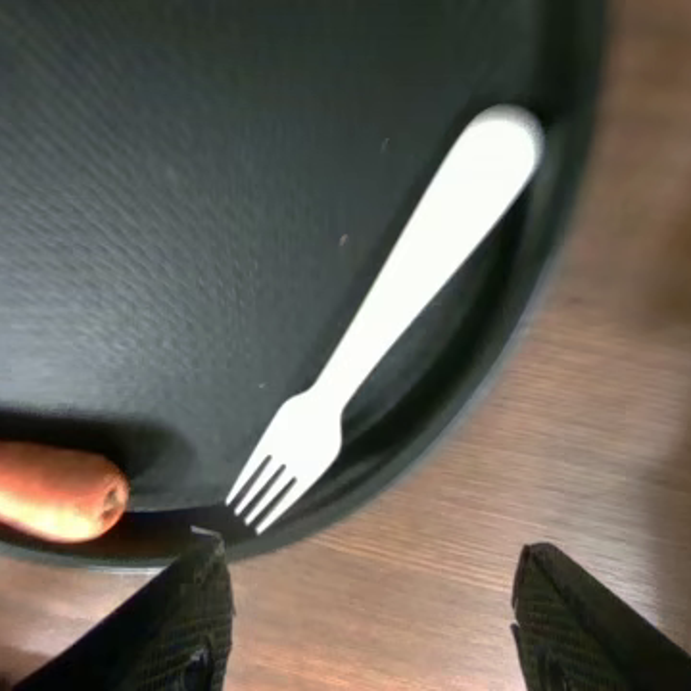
forward distance from fingertips along the gripper's pointing direction to the shallow black tray at x=108, y=181 - 5 inches.
the carrot at x=48, y=490 depth along approach from the gripper tips - 4 inches.
side shift to align with the shallow black tray at x=108, y=181 - Left by 3 inches.
the carrot at x=48, y=490 offset left or right of the fingertips - Left by 4 inches.
